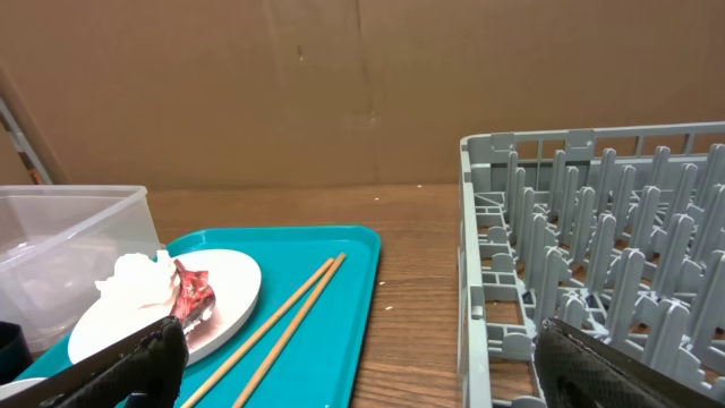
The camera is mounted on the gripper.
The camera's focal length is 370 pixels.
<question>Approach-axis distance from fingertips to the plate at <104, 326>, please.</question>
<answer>21.6cm.</answer>
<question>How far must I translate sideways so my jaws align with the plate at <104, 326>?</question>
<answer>Left by 26.5cm.</answer>
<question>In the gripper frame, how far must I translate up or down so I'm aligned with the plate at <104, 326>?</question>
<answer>Down by 20.3cm.</answer>
